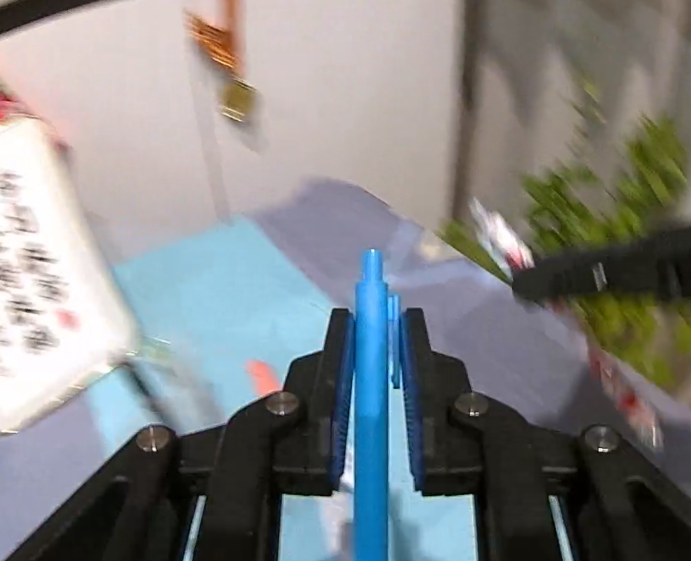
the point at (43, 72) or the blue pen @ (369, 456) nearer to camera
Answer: The closer one is the blue pen @ (369, 456).
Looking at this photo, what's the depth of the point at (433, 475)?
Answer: It's roughly 7.0 cm from the lens.
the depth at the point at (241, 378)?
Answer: Depth: 34.7 cm.
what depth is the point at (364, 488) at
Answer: Maybe 11.2 cm.
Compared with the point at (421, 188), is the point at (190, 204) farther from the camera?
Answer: nope
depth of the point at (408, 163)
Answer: I'd say 88.3 cm.
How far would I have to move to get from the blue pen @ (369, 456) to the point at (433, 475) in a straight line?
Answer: Roughly 4.7 cm.
